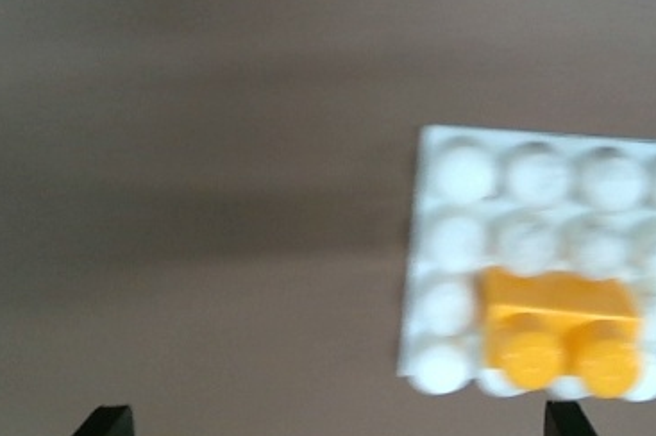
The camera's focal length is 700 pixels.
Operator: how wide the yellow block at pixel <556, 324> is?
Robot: 6.2 cm
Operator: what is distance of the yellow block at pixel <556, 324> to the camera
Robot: 28.6 cm
